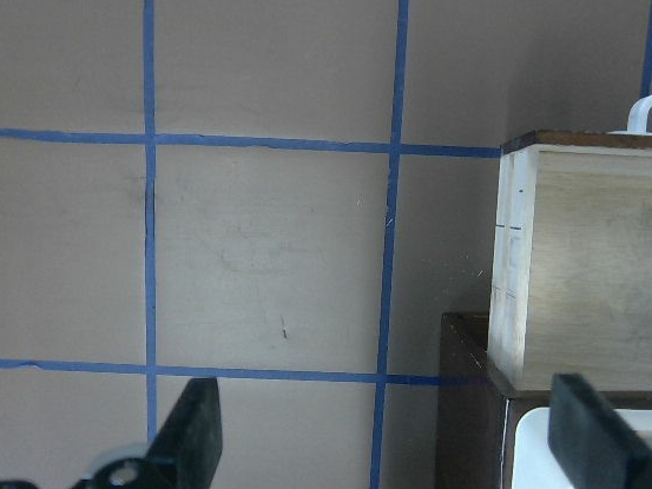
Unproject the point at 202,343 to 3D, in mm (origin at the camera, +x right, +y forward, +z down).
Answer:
(-127, 572, 102)

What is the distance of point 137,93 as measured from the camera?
54.0cm

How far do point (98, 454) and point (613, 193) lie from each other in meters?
0.561

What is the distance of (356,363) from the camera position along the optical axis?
57.1 cm

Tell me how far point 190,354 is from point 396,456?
9.57 inches

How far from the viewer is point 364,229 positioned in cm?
55.2

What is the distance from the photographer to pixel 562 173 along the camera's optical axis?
1.392 feet

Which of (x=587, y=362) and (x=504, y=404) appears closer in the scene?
(x=504, y=404)

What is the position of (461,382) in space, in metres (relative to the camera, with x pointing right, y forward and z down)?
(0.117, 0.472, 0.119)

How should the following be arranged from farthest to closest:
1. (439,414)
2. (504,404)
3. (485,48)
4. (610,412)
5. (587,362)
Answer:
(439,414), (485,48), (587,362), (504,404), (610,412)

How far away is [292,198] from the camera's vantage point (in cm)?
55.0

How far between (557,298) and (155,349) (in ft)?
1.287

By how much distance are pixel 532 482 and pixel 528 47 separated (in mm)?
391

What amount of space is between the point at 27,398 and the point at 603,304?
0.565 m

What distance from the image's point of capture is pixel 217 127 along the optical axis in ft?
1.779

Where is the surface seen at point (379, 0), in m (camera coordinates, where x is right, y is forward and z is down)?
(0.050, 0.522, -0.231)

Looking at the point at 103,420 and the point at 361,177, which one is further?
the point at 103,420

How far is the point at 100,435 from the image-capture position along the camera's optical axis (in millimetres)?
589

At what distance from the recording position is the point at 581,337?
430mm

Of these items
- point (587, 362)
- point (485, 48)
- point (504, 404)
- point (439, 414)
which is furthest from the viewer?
point (439, 414)

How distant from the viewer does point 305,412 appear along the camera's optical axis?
579 millimetres

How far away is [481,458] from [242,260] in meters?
0.292

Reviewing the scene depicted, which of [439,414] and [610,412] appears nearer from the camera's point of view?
[610,412]
